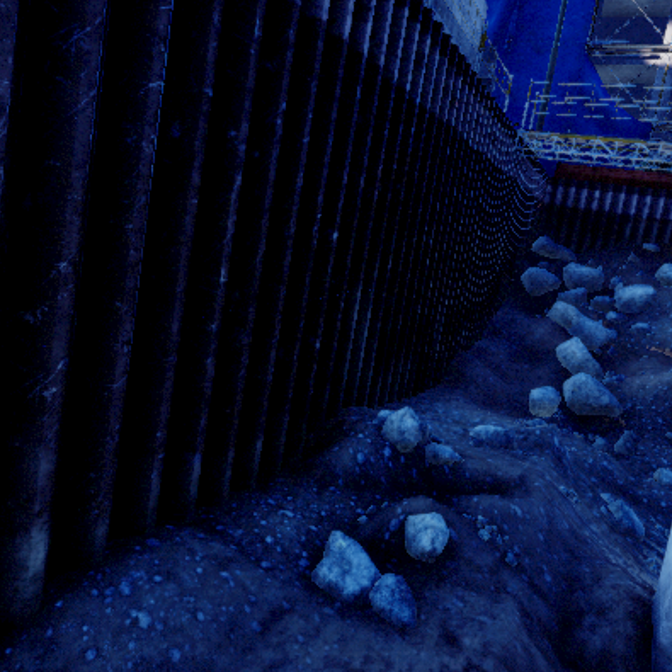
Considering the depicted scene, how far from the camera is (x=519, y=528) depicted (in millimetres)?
6409

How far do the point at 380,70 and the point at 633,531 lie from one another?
775cm

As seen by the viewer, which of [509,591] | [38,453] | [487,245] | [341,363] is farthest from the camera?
[487,245]

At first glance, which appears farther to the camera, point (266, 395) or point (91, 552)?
point (266, 395)

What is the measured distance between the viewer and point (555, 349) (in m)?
16.9

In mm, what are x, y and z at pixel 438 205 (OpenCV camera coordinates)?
(1825, -2383, 9566)

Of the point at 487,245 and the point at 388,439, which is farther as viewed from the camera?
the point at 487,245

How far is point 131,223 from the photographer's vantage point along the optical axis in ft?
11.3

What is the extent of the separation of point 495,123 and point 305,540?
10.8m

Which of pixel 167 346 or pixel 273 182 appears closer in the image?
pixel 167 346

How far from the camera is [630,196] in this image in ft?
77.2

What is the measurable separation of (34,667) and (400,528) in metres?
3.21

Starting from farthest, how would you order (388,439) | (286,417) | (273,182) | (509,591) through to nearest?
(388,439) > (286,417) > (509,591) > (273,182)

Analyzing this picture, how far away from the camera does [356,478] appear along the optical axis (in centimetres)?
637

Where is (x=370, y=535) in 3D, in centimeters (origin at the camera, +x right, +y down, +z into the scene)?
(32, 189, 559)

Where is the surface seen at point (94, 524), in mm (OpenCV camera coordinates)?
(-1683, 1282, 3946)

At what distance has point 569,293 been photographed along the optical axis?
2018cm

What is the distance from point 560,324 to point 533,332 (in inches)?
44.9

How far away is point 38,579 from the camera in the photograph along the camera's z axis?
3608 millimetres

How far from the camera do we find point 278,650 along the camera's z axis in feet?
13.5

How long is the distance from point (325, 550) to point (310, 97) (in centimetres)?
418

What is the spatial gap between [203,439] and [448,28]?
9186mm

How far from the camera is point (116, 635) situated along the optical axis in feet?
12.1
